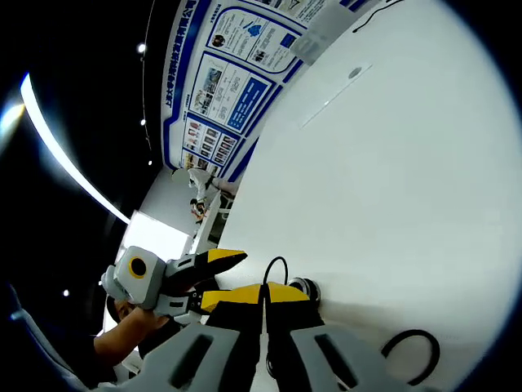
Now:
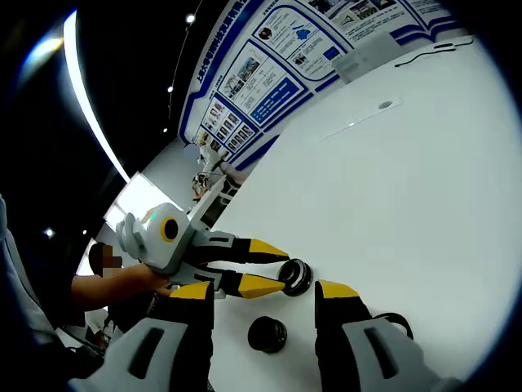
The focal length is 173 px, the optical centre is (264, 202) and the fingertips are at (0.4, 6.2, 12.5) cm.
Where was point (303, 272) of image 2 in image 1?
[305, 289]
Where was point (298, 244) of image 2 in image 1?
[296, 254]
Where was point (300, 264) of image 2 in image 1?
[300, 281]
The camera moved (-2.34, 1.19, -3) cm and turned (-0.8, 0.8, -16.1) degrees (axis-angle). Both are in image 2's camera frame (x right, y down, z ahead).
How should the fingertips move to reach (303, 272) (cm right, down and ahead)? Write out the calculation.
Match in image 1: (305, 289)
Lens distortion: too large to triangulate
Depth: about 16.7 cm
Right of the camera: about 4.1 cm
Down from the camera: about 7.3 cm
From the fingertips = (right, down, depth) - fingertips = (4.1, 7.3, 16.7) - (0.4, 6.2, 12.5) = (3.7, 1.1, 4.2) cm
Would closing now pinch that exact spot? no
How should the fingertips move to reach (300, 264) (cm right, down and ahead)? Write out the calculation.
Match in image 1: (300, 281)
Lens distortion: too large to triangulate
Depth: about 17.7 cm
Right of the camera: about 4.0 cm
Down from the camera: about 6.7 cm
From the fingertips = (right, down, depth) - fingertips = (4.0, 6.7, 17.7) - (0.4, 6.2, 12.5) = (3.6, 0.5, 5.2) cm
Would closing now pinch that exact spot? no
